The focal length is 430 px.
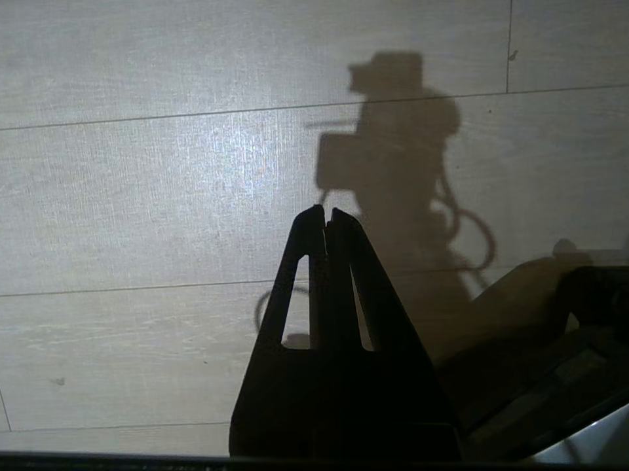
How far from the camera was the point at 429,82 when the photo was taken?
0.459 meters

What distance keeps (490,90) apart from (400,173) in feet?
0.412

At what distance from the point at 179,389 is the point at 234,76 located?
39.1 centimetres

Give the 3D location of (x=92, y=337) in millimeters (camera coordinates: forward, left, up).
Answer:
(519, 281, -129)

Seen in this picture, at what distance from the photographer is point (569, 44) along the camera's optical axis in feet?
1.492

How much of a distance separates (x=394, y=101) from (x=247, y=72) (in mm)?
159

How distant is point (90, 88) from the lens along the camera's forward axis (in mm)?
444

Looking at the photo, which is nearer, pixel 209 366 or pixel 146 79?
pixel 146 79

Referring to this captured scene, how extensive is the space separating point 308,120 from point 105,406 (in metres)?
0.452

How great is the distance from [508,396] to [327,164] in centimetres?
28.2

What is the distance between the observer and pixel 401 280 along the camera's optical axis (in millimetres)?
514

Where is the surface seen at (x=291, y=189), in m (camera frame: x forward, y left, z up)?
(0.481, 0.026, 0.053)

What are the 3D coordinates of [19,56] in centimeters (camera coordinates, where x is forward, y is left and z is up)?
(43.3, 31.4, 19.1)

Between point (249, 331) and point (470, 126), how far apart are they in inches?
13.63

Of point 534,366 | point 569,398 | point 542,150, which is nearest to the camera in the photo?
point 569,398

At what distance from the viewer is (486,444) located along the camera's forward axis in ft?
1.065

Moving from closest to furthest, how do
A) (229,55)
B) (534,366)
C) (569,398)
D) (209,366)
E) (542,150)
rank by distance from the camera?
(569,398)
(534,366)
(229,55)
(542,150)
(209,366)

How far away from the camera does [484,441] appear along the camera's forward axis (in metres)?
0.329

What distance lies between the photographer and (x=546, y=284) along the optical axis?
0.523m

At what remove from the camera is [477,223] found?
500mm

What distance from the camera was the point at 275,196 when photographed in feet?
1.582

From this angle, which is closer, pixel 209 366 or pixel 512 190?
pixel 512 190

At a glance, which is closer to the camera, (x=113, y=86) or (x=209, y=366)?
(x=113, y=86)
